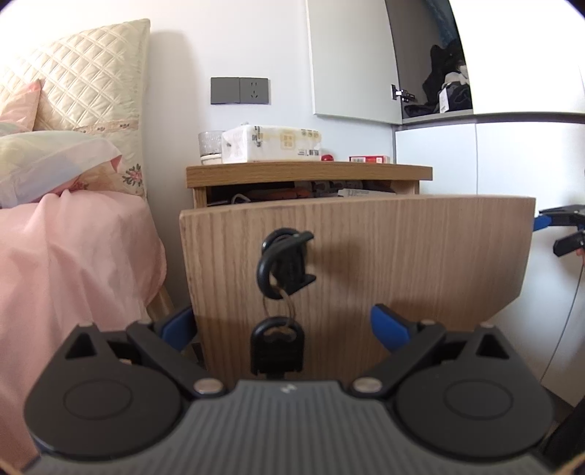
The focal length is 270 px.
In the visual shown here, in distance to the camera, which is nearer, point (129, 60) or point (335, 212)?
point (335, 212)

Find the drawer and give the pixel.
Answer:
(358,255)

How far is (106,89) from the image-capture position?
1.424 ft

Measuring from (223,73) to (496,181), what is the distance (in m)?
0.784

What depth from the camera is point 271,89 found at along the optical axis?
0.696 m

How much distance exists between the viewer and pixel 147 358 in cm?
7.0

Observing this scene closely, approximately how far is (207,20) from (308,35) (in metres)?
0.318

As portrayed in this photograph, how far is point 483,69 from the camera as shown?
45.1 cm

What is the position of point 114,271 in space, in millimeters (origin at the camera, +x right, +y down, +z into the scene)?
(-177, 29, 231)

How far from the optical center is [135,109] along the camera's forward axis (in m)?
0.496

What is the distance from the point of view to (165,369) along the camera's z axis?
64 mm

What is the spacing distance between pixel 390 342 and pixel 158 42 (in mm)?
860

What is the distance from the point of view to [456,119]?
0.623m

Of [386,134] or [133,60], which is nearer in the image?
[133,60]

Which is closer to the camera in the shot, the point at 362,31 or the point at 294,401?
the point at 294,401

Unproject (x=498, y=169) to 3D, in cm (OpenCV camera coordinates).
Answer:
(52.1, -18.4, 51.1)

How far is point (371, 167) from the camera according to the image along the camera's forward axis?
0.361 meters

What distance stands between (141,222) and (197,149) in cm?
34.4
